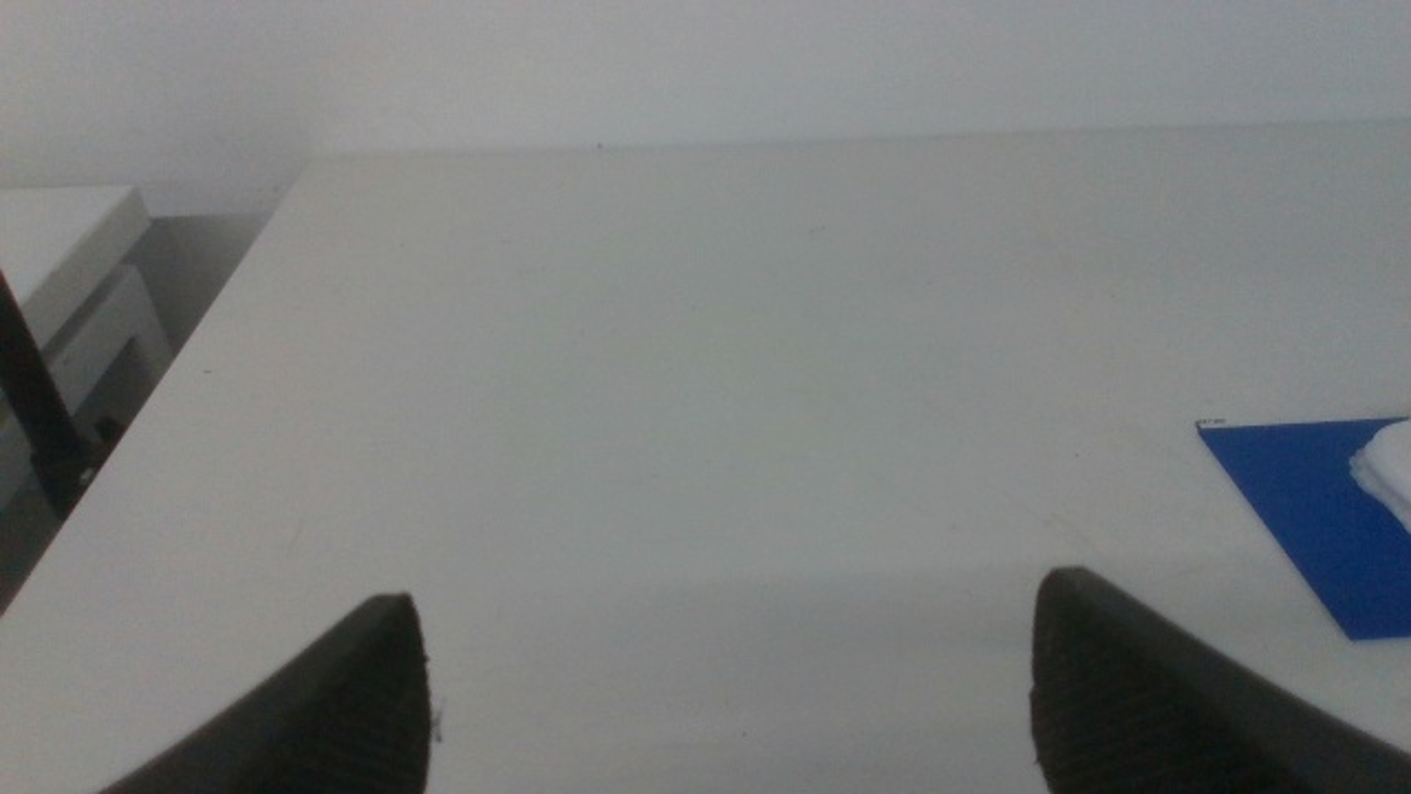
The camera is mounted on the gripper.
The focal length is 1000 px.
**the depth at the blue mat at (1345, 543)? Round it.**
The camera is 12 inches from the blue mat at (1345, 543).

